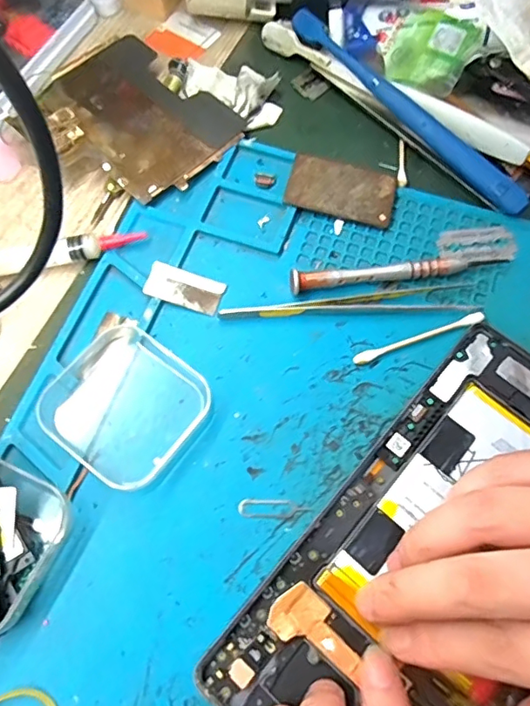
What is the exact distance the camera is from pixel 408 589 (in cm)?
18.8

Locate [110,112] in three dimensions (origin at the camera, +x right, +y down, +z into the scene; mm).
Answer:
(-92, -144, 311)

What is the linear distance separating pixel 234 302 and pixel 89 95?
162mm

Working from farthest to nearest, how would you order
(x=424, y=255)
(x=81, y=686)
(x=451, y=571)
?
1. (x=424, y=255)
2. (x=81, y=686)
3. (x=451, y=571)

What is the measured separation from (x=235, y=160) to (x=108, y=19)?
0.526ft

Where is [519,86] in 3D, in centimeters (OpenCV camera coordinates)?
(15.6, -16.3, 31.9)

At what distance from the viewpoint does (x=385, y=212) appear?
0.962 ft

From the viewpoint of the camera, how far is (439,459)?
23.6 cm

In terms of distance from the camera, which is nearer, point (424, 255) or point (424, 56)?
point (424, 255)

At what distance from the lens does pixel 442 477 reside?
23.2 centimetres

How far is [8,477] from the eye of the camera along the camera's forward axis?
0.223 metres

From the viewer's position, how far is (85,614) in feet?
0.704

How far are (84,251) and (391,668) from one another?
0.238 m

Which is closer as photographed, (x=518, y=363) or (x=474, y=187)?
(x=518, y=363)

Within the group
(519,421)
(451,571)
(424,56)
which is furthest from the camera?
(424,56)

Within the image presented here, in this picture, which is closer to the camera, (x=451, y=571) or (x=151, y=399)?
(x=451, y=571)

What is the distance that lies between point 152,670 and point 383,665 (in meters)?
0.091

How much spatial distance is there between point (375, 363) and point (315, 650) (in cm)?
13.1

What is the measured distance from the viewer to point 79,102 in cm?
31.2

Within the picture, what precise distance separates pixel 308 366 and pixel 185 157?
14.5 cm

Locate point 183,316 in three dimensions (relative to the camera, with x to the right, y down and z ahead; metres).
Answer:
(-0.042, -0.019, 0.270)

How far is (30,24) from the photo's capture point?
0.354 meters

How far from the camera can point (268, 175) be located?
1.005 feet
